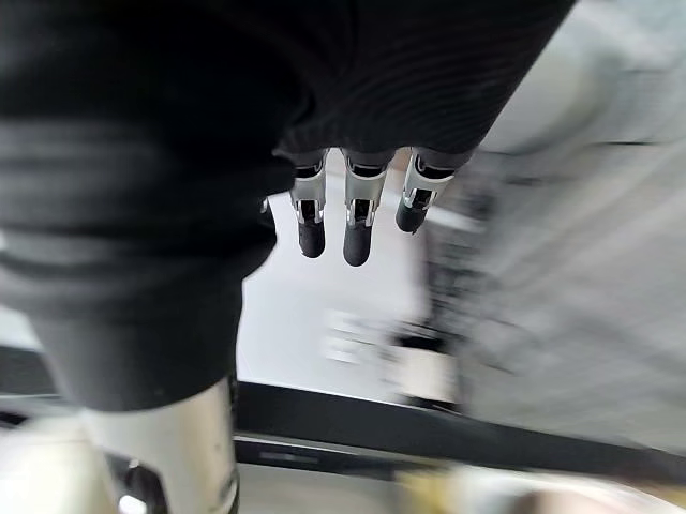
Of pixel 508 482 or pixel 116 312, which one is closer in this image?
pixel 116 312

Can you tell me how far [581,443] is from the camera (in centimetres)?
24.8

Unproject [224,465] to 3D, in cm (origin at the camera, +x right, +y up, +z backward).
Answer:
(-2.7, -4.9, -8.0)

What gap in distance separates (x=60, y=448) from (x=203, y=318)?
6.53 inches

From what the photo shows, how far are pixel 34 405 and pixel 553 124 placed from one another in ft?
3.77

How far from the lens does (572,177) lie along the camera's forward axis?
0.82 metres

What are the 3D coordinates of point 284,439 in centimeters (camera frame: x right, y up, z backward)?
(-2.7, -9.3, -17.4)

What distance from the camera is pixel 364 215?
0.16m

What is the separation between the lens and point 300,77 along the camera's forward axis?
0.05 m

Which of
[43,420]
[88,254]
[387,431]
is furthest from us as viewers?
[387,431]

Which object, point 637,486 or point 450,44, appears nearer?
point 450,44

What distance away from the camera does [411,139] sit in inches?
3.01

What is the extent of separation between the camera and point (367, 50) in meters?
0.05

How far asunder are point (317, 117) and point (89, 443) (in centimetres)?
19.8

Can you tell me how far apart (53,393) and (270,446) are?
0.11 meters

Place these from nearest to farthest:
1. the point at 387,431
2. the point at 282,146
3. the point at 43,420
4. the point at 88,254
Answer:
the point at 88,254, the point at 282,146, the point at 43,420, the point at 387,431

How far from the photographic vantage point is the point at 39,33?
0.03 meters

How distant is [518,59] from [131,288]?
76 millimetres

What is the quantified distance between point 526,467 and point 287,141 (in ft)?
0.83

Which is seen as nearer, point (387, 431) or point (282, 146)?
point (282, 146)

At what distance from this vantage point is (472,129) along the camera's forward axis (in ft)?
0.25

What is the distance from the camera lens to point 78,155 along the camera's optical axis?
41 mm

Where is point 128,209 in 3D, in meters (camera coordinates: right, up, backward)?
(-0.029, 0.008, -0.045)
